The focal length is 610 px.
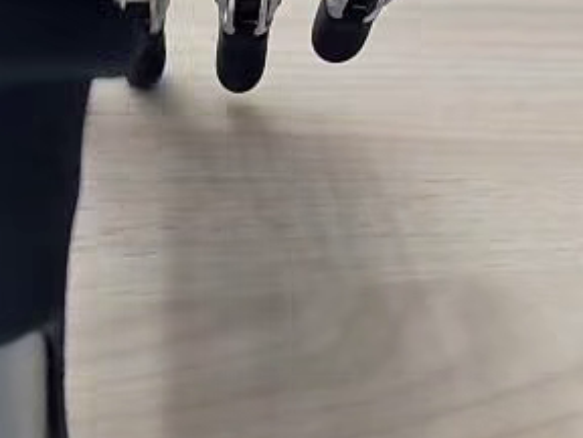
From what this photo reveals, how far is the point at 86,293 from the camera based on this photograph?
0.168 meters

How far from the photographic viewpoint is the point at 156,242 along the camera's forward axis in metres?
0.182

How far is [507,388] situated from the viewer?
0.206 metres

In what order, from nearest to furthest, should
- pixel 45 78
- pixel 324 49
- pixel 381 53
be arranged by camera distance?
1. pixel 45 78
2. pixel 324 49
3. pixel 381 53

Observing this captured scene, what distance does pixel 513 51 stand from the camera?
0.270 m

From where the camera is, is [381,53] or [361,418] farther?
[381,53]

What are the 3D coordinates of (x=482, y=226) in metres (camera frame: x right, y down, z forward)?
(0.063, 0.003, 0.229)

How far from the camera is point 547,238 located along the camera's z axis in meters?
0.237

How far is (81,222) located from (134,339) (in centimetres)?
3.9

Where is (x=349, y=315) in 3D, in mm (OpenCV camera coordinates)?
(17, 30, 197)

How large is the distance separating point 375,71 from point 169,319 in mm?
124

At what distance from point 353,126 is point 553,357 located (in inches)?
3.86

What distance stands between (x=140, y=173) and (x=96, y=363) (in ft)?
0.203

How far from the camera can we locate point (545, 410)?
0.208m

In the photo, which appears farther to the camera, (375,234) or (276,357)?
(375,234)

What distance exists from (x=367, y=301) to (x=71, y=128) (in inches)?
5.99

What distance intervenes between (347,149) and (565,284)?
0.086 metres

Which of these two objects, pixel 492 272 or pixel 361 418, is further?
pixel 492 272

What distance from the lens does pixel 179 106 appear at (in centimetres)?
20.3

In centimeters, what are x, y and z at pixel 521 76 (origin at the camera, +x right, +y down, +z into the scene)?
(8.6, -5.5, 26.6)

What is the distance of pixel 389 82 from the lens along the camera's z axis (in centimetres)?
24.0

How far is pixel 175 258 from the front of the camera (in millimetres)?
182

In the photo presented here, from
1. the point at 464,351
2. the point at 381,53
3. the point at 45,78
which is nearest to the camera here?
the point at 45,78
